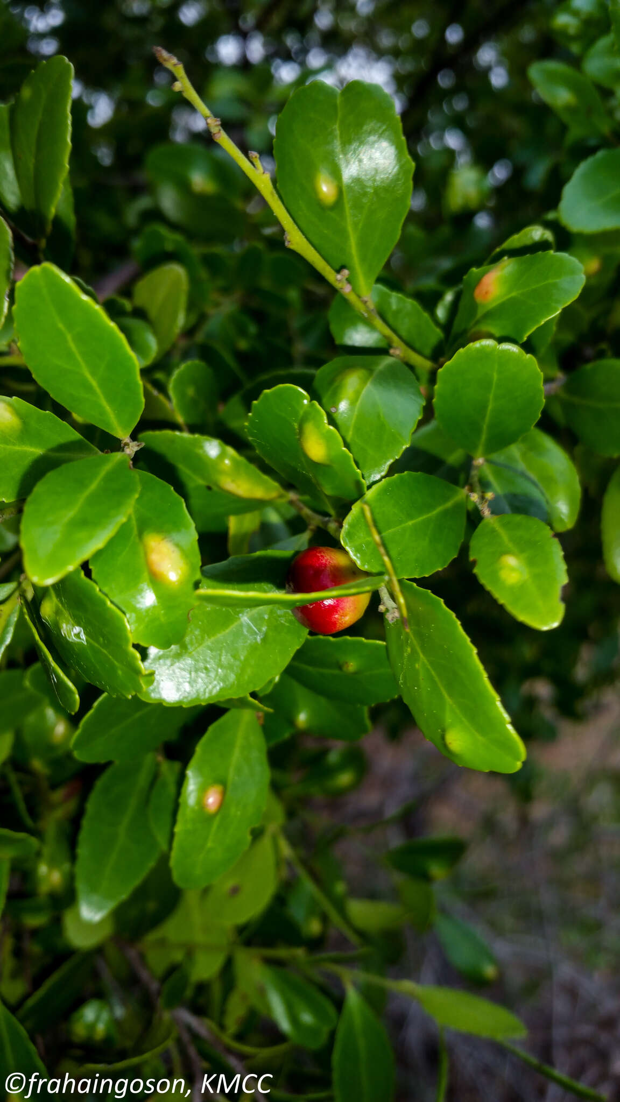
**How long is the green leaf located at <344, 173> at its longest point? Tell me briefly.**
Best guess, 0.030 m.

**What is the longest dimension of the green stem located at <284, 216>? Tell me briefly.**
close to 0.058 m

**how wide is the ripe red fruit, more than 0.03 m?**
nope

